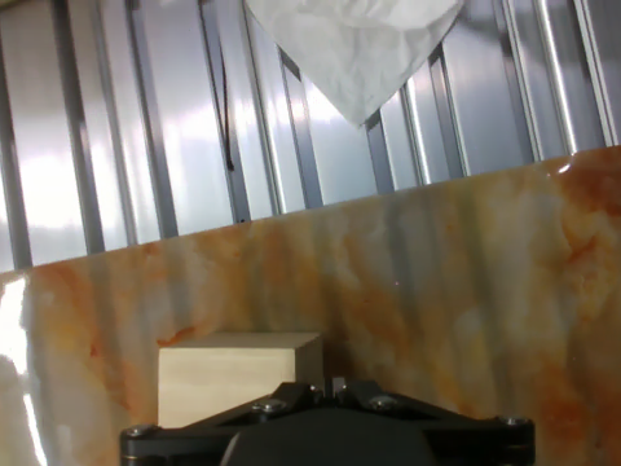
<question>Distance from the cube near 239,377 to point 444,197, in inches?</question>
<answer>5.9 in</answer>
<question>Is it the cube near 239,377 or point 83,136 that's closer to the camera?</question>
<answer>the cube near 239,377</answer>
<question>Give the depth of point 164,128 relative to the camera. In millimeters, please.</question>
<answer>325 mm</answer>
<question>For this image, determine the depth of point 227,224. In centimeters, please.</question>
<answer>31.9 cm</answer>
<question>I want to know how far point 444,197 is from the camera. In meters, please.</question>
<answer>0.311 m</answer>
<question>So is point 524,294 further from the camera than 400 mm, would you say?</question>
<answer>no</answer>
